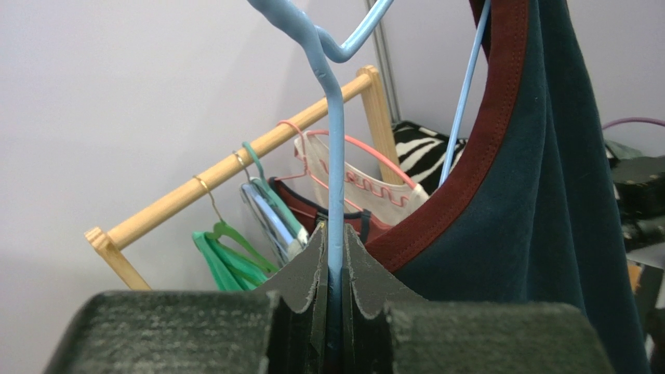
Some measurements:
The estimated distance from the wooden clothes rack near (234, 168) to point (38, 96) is thirty-five centimetres.
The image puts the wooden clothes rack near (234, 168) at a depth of forty-nine centimetres.
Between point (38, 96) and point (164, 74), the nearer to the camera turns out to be point (38, 96).
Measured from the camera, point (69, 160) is fifty-eight centimetres away.
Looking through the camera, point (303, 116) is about fifty-six centimetres away.
